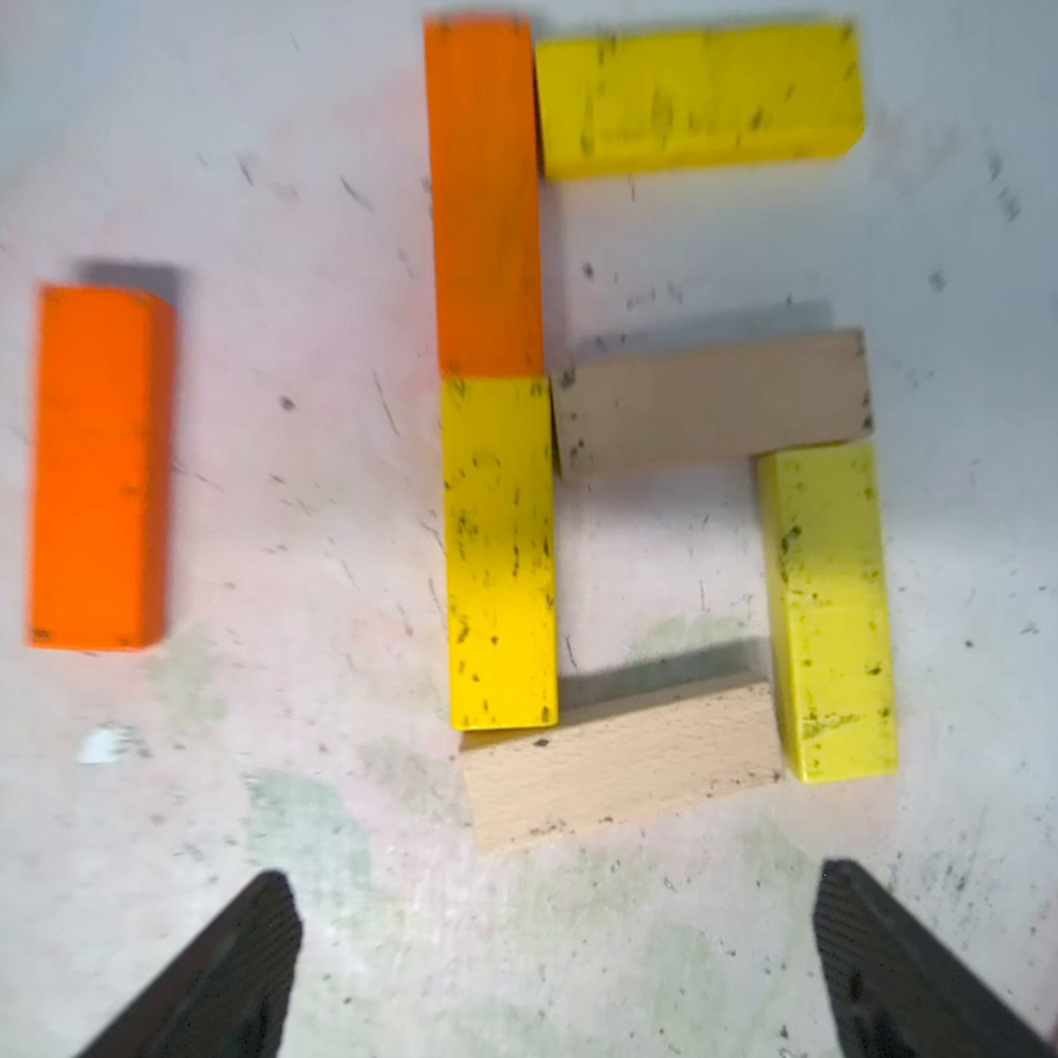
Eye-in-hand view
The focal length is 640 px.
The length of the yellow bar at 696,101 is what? Approximately 90 mm.
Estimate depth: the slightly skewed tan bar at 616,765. Approximately 176 mm.
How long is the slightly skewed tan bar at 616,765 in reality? Approximately 88 mm.
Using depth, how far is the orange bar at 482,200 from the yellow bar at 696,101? Approximately 64 mm.
